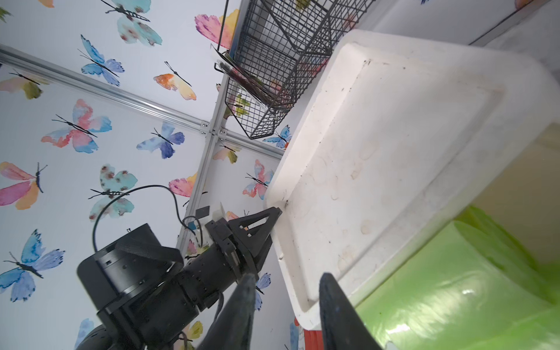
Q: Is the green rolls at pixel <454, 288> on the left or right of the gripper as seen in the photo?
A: right
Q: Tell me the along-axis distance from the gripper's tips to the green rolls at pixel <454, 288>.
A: 0.014 m
